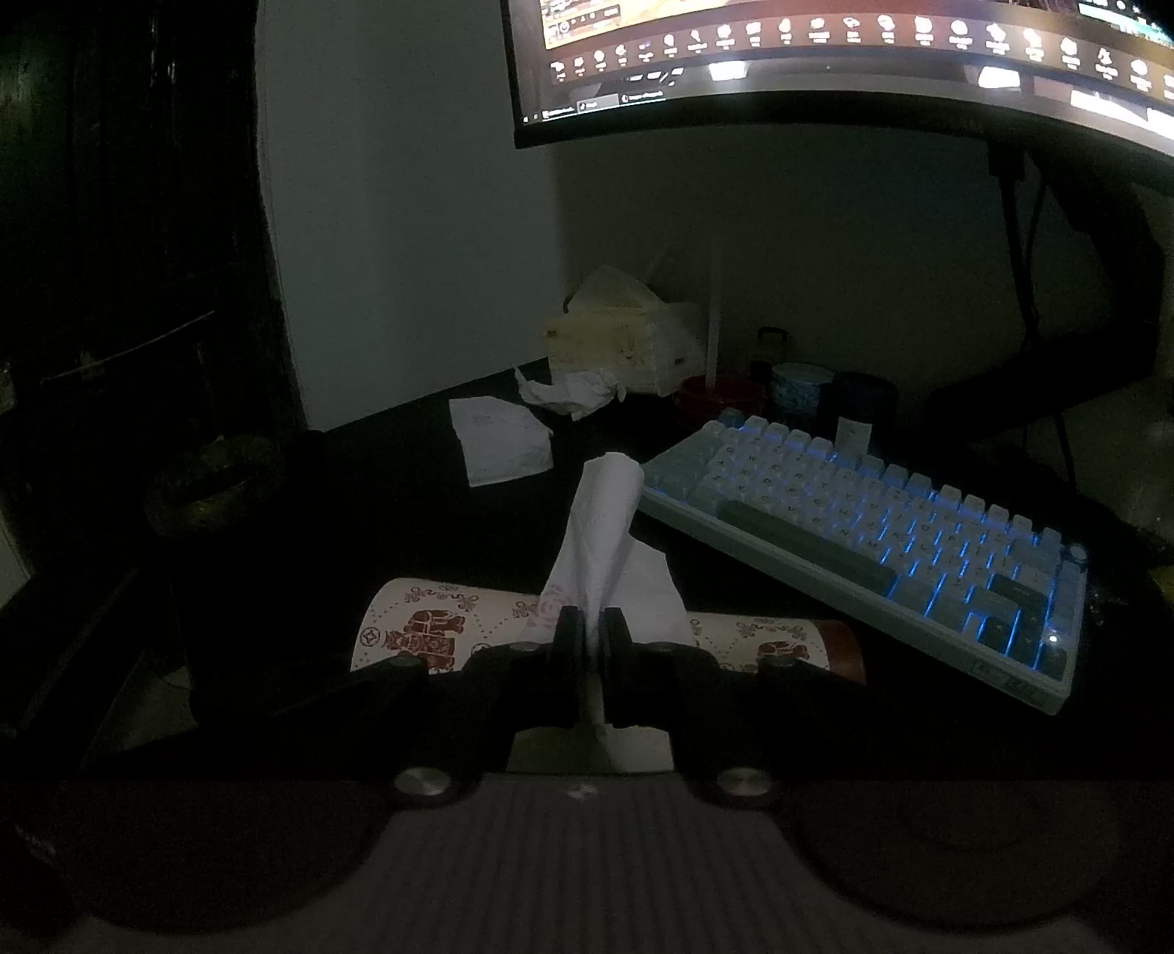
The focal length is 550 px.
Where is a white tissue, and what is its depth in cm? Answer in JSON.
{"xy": [503, 439], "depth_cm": 43.6}
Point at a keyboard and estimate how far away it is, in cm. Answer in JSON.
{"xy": [960, 577], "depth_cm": 25.9}
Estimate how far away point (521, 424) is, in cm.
44.6
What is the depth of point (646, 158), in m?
0.580
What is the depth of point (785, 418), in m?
0.467
